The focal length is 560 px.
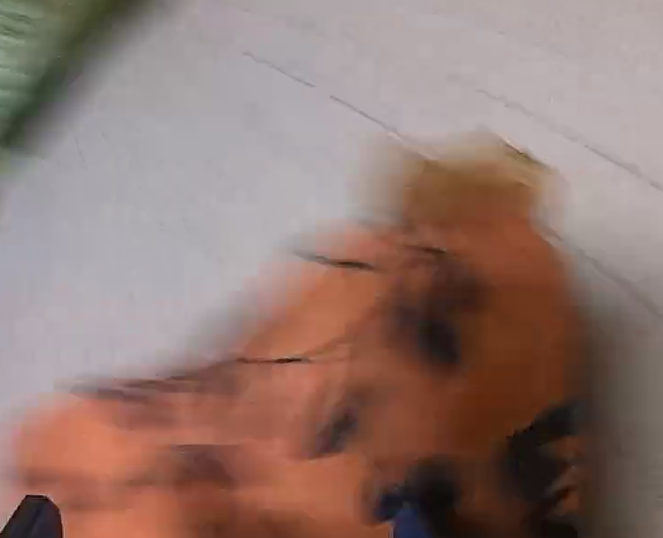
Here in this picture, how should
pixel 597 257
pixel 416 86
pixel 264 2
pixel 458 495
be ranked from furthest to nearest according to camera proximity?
pixel 264 2 > pixel 416 86 > pixel 597 257 > pixel 458 495

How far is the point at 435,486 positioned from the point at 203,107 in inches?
13.54

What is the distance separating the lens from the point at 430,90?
0.246 meters

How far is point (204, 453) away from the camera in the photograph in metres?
0.147

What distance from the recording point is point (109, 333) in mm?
337

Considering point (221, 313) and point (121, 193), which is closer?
point (221, 313)

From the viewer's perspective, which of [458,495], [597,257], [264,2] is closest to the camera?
[458,495]

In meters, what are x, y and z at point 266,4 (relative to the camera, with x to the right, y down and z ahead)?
(-0.042, -0.209, 0.401)

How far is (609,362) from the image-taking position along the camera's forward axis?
0.475 feet

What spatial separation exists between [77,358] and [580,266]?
1.056 feet

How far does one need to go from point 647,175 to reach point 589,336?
0.060 meters

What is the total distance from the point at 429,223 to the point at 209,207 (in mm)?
224

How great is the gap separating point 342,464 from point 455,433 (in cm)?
2.8

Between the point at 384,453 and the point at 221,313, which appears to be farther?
the point at 221,313

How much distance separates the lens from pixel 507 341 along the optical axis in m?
0.110

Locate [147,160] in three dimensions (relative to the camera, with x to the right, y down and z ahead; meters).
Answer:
(-0.138, -0.086, 0.409)

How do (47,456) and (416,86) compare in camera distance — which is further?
(416,86)

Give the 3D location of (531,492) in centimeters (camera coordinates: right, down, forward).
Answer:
(4.3, 4.4, 10.3)

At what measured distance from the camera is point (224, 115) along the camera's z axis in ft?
1.184

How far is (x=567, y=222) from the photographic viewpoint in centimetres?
17.6

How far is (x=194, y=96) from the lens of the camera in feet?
1.328

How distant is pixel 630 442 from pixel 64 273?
17.00 inches

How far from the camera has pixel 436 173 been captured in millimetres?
125
